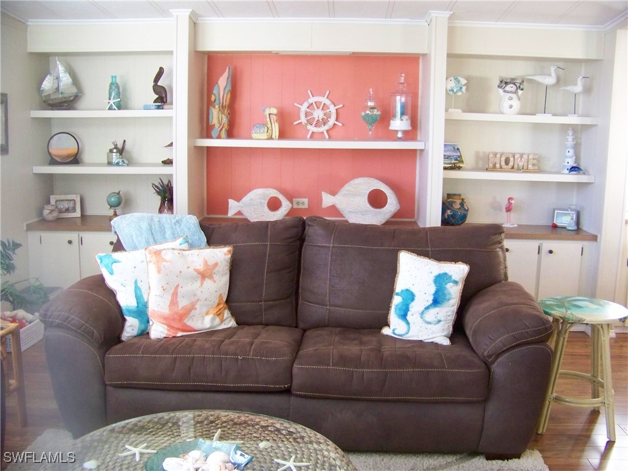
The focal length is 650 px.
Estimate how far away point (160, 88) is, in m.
4.608
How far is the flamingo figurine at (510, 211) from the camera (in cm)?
479.1
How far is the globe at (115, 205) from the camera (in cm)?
488.0
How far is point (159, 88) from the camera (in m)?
4.608
